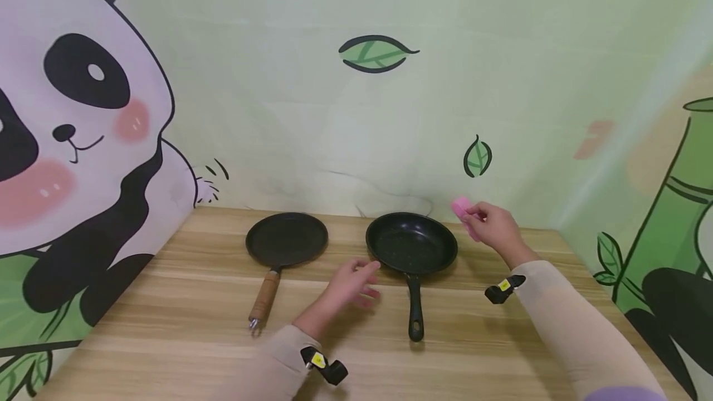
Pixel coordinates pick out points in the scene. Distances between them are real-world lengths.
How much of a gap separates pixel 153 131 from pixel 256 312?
17.65 inches

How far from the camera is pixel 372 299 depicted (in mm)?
557

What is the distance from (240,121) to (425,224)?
503 millimetres

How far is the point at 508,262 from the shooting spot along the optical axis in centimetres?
50.3

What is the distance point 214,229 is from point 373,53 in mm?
567

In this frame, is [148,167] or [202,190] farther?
[202,190]

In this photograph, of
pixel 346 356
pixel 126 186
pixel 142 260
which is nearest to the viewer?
pixel 346 356

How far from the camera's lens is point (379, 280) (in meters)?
0.61

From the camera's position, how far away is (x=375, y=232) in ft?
2.41

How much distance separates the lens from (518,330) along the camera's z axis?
1.782ft

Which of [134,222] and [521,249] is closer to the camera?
[521,249]

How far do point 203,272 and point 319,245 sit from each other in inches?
9.83

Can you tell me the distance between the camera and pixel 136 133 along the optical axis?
0.54m

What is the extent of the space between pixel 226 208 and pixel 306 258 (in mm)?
309

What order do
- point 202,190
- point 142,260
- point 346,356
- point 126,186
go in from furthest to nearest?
1. point 202,190
2. point 142,260
3. point 126,186
4. point 346,356

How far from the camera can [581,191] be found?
0.70 meters

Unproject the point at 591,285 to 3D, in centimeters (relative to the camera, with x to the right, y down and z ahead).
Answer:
(52.5, 21.5, 65.7)

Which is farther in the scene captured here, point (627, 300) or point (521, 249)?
point (627, 300)

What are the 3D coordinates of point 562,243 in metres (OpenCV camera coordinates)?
(0.527, 0.125, 0.756)

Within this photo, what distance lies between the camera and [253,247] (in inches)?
26.21

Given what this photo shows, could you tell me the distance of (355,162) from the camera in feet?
2.25

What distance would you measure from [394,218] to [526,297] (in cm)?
35.7

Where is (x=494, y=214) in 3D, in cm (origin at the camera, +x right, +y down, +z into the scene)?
(25.5, 3.1, 55.2)
